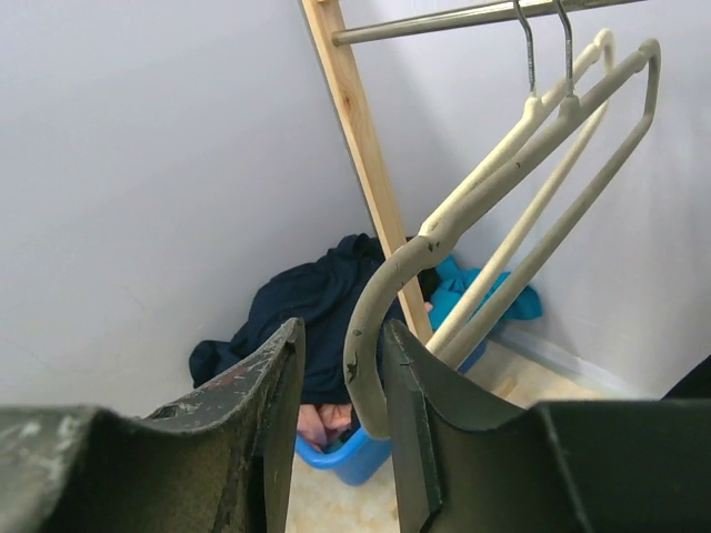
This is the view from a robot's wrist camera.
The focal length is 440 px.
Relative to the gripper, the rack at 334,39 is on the left.
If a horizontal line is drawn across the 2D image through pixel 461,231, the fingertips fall below it.
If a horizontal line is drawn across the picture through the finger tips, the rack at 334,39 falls above it.
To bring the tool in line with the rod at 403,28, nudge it right.
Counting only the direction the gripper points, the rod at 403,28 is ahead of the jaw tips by 21.2 centimetres.
